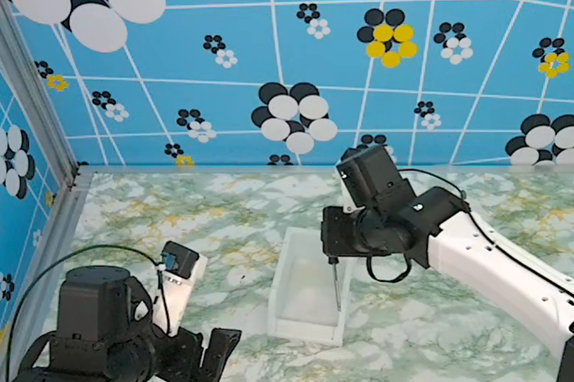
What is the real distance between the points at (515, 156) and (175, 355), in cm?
85.0
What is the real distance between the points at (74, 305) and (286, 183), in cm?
71.0
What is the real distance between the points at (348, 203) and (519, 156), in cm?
36.7
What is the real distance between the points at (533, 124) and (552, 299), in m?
0.702
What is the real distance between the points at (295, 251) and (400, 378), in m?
0.261
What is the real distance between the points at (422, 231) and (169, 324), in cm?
28.3
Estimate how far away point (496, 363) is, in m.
0.965
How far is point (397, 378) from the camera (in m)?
0.950
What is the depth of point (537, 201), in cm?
117.5
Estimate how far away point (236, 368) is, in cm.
96.2
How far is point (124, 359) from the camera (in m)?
0.591
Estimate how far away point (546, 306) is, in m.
0.562
